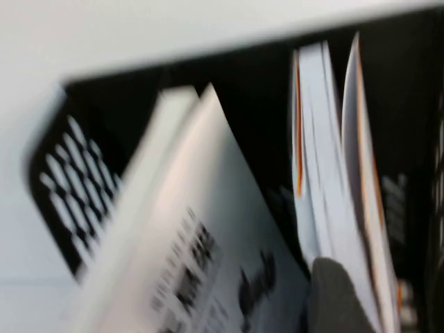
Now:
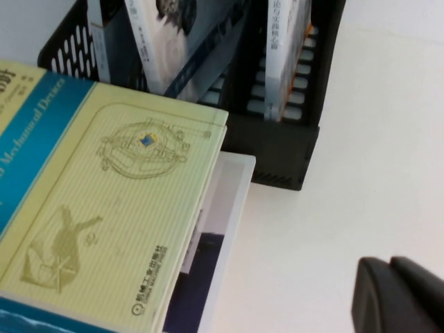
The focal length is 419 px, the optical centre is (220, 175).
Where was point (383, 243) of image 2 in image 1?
out of view
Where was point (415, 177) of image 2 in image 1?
out of view
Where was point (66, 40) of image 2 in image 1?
out of view
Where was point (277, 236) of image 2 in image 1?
out of view
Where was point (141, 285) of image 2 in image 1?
out of view
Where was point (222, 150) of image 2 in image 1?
out of view
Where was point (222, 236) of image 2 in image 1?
out of view
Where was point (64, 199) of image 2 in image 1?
out of view
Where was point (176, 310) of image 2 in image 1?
out of view
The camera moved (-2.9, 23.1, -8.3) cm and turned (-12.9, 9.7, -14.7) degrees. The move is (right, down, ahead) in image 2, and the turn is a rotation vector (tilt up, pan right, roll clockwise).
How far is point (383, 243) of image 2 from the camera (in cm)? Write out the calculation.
Same point in image 1: out of view, so can't triangulate
Depth by eye: about 38.6 cm
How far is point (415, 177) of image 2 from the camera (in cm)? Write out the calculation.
Same point in image 1: out of view, so can't triangulate
Depth by eye: about 42.7 cm
